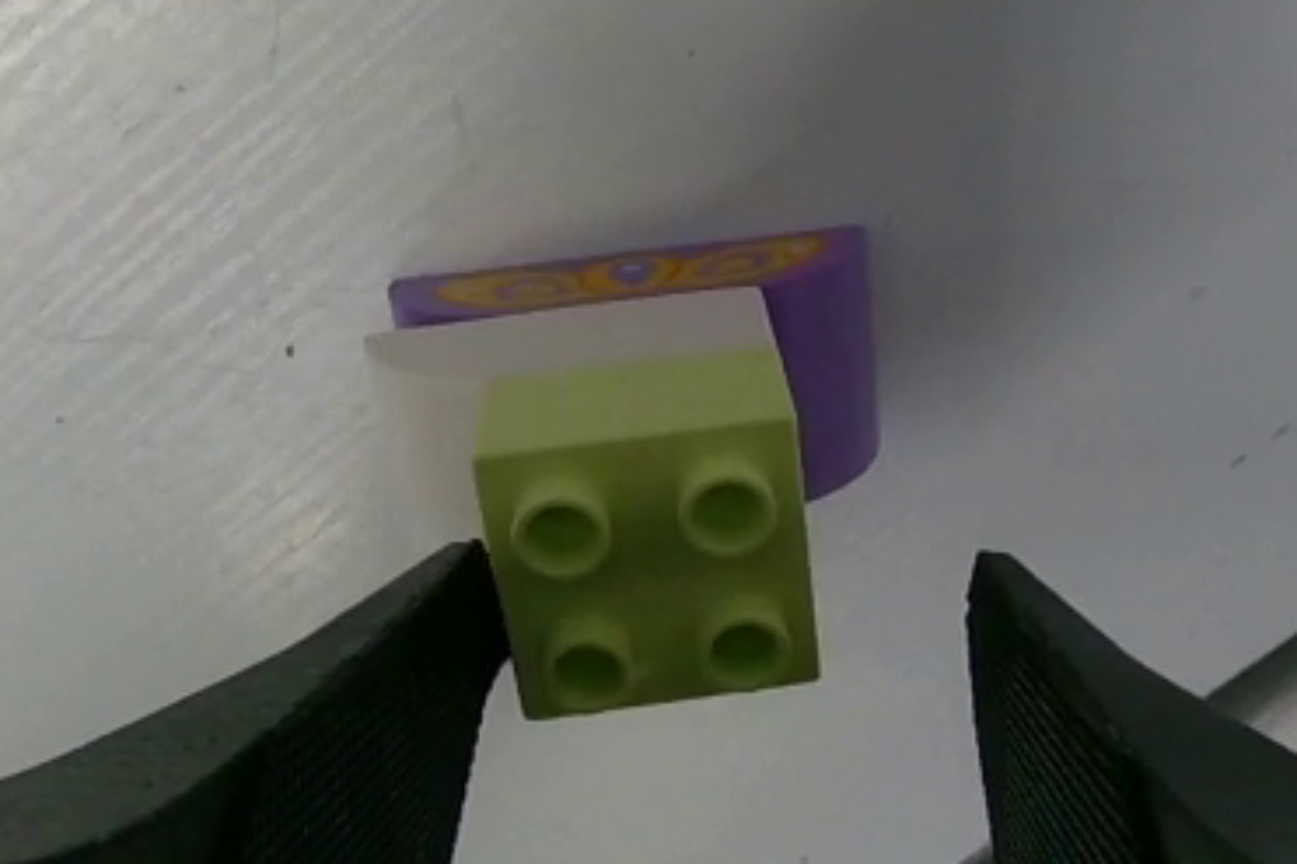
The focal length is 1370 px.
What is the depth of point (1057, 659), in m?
0.110
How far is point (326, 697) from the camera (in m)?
0.098
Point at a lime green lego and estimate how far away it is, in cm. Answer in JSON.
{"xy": [638, 484], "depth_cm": 13.3}
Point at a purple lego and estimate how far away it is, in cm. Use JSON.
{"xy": [809, 274], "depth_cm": 16.8}
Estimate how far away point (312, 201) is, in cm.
17.1
